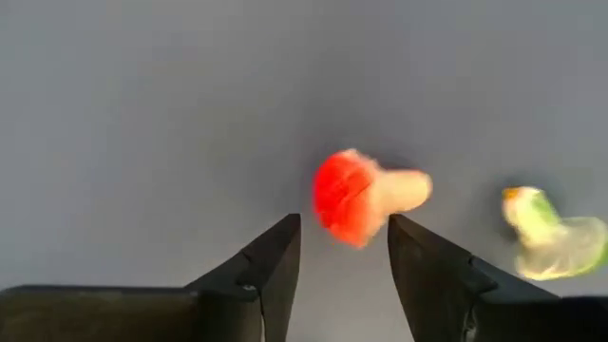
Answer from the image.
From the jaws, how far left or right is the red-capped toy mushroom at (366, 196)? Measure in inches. I'd say 0.5 in right.
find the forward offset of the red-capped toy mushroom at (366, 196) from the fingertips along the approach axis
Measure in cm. That'd be 1.0 cm.
